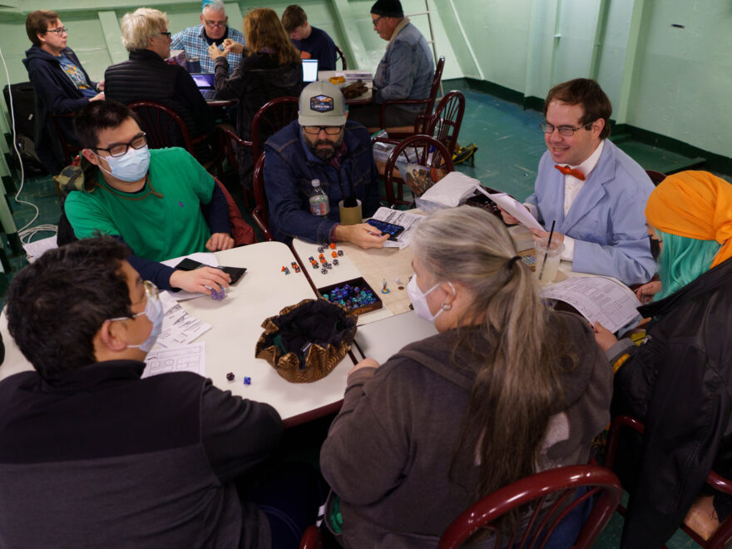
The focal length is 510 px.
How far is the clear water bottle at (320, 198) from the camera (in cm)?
220.3
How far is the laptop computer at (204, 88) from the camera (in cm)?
421.9
